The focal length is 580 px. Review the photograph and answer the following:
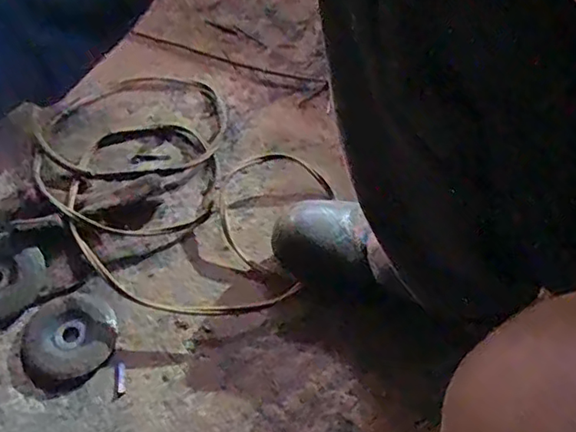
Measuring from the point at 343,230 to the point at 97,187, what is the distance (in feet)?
0.91

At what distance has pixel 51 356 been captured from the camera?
54.2cm

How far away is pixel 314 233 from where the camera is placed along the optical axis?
22.50 inches

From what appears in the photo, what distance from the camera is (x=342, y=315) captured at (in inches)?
22.86

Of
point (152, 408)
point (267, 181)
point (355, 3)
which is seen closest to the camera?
point (355, 3)

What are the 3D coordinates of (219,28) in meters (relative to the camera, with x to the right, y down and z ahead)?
(-0.099, -0.269, 0.830)

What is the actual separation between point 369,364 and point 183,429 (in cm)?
18.4

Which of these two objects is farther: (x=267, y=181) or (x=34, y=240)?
(x=267, y=181)

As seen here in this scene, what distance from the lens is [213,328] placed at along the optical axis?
56.6 centimetres

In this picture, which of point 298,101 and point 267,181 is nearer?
point 267,181

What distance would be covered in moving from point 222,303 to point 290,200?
148 mm

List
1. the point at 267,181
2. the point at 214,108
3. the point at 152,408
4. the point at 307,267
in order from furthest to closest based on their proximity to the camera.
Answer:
the point at 214,108 > the point at 267,181 > the point at 307,267 > the point at 152,408

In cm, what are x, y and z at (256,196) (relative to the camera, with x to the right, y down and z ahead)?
(-3.6, -2.2, 66.3)

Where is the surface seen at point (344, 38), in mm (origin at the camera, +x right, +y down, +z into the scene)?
(32, -100, 325)

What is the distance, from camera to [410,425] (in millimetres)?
534

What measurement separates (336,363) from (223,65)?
1.433ft

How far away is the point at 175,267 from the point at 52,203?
14.7cm

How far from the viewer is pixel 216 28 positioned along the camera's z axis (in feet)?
2.72

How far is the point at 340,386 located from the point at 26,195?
38.1cm

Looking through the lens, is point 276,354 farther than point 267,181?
No

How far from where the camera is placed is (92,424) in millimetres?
514

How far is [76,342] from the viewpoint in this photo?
0.55 metres

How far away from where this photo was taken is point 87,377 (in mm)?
535
